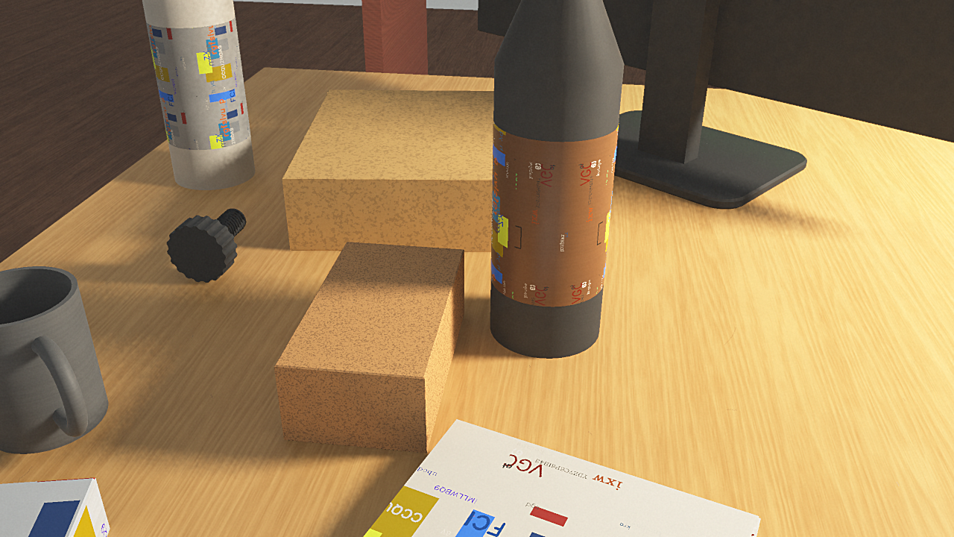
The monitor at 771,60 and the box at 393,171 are 36 centimetres apart.
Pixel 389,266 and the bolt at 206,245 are 16 centimetres apart.
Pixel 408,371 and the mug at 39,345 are 19 centimetres apart.
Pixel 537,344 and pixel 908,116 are 39 centimetres apart.
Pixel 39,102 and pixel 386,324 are 337 centimetres apart.
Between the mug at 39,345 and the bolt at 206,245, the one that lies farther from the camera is the bolt.
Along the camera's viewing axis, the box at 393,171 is 66 centimetres out.
